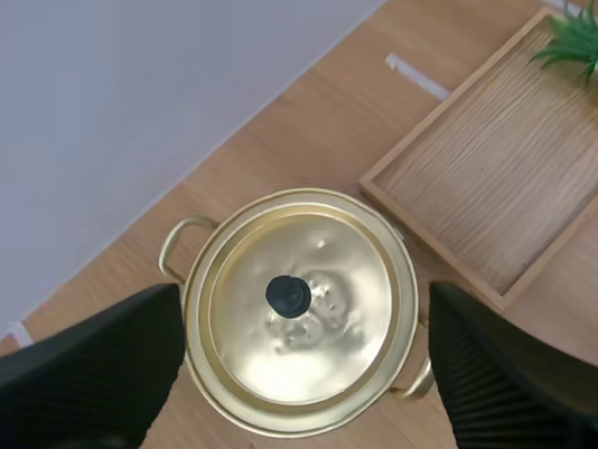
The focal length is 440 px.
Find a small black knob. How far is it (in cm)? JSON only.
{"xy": [288, 292], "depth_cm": 27.9}
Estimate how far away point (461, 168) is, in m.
0.391
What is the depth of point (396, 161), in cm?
39.9
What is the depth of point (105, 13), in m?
0.288
